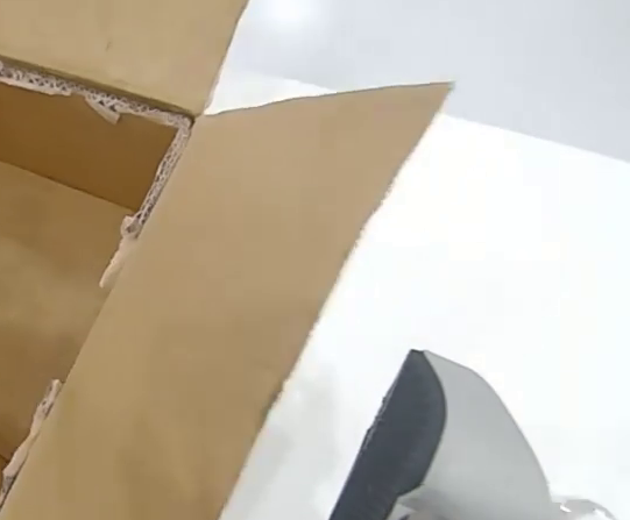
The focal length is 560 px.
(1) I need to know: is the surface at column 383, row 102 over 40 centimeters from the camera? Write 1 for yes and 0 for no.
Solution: 0
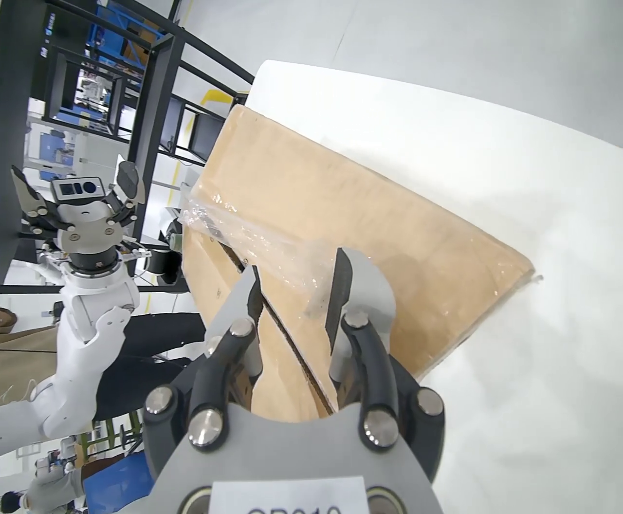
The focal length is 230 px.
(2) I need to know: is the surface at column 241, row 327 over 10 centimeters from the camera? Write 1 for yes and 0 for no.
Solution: 0
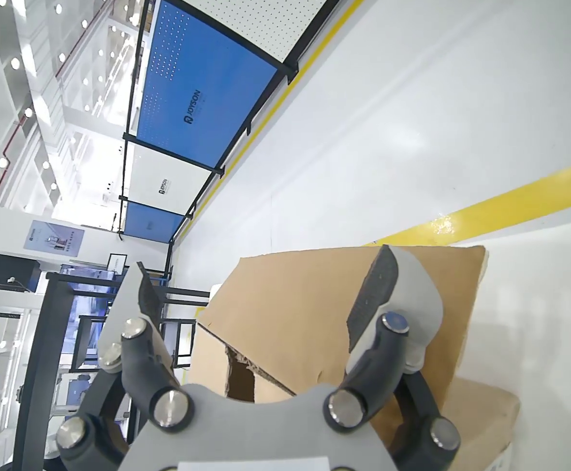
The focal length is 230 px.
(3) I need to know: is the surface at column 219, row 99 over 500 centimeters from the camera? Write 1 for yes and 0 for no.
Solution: 0
